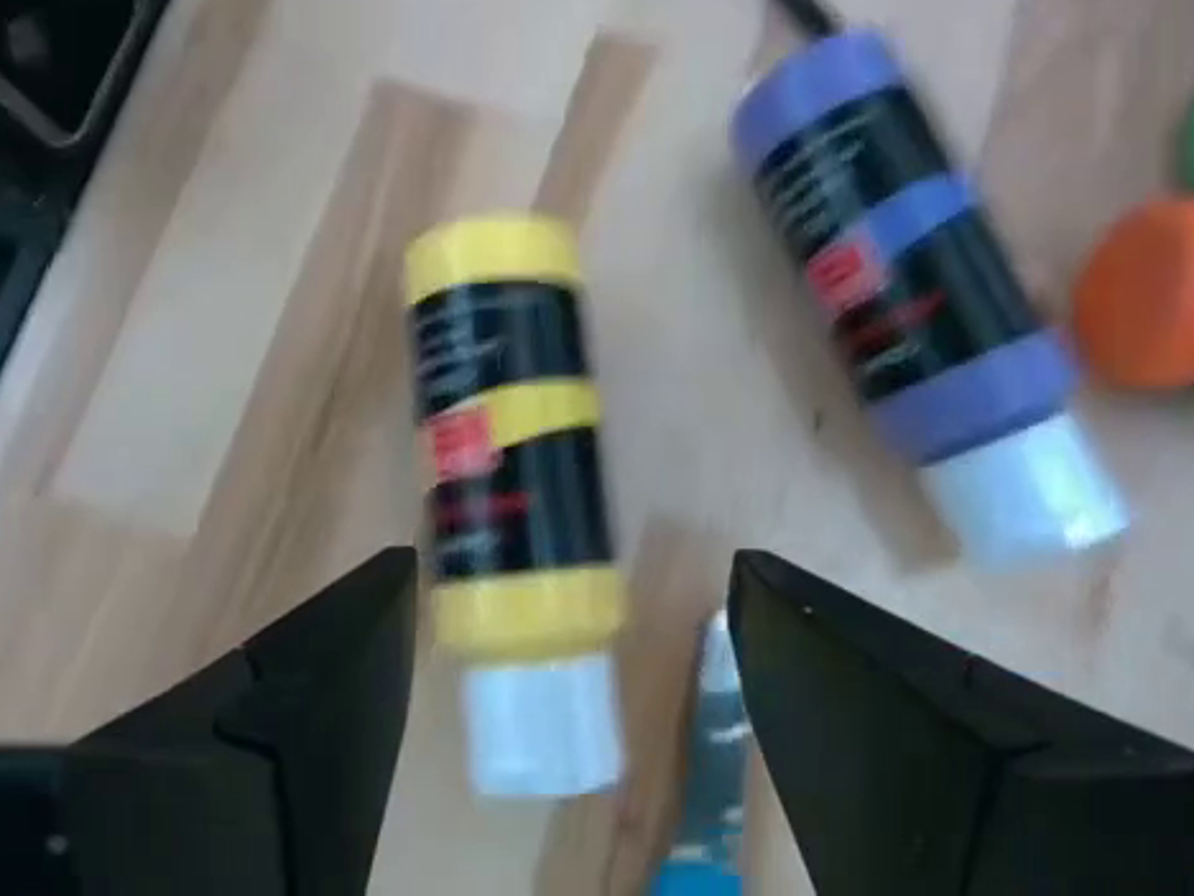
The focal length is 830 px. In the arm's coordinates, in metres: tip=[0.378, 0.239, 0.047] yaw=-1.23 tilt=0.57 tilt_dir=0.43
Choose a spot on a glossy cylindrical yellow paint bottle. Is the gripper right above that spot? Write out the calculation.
Glossy cylindrical yellow paint bottle: pixel (524, 562)
Going straight down, the gripper lands at: (571, 589)
Gap right in the picture: about -0.008 m
Gap up in the picture: about 0.004 m
Picture right, in the arm's axes = (cos(yaw), sin(yaw)) = (cos(-1.23), sin(-1.23)) = (0.334, -0.942)
Picture up, in the arm's axes = (-sin(yaw), cos(yaw)) = (0.942, 0.334)
Move = gap right * picture right + gap up * picture up = -0.008 * (0.334, -0.942) + 0.004 * (0.942, 0.334) = (0.001, 0.009) m
New position = tip + move = (0.378, 0.239) + (0.001, 0.009) = (0.379, 0.248) m
Length of the move = sqrt(0.001^2 + 0.009^2) = 0.009 m
Lined up (within 0.02 m)? 0.009 < 0.02, so yes
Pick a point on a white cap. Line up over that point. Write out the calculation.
White cap: pixel (539, 705)
Going straight down, the gripper lands at: (571, 589)
Gap right in the picture: about -0.006 m
Gap up in the picture: about -0.019 m
Picture right, in the arm's axes = (cos(yaw), sin(yaw)) = (cos(-1.23), sin(-1.23)) = (0.334, -0.942)
Picture up, in the arm's axes = (-sin(yaw), cos(yaw)) = (0.942, 0.334)
Move = gap right * picture right + gap up * picture up = -0.006 * (0.334, -0.942) + (-0.019) * (0.942, 0.334) = (-0.020, -0.001) m
New position = tip + move = (0.378, 0.239) + (-0.020, -0.001) = (0.358, 0.238) m
Length of the move = sqrt((-0.020)^2 + (-0.001)^2) = 0.02002 m
Lined up before the move (within 0.02 m)? 0.02002 >= 0.02, so no
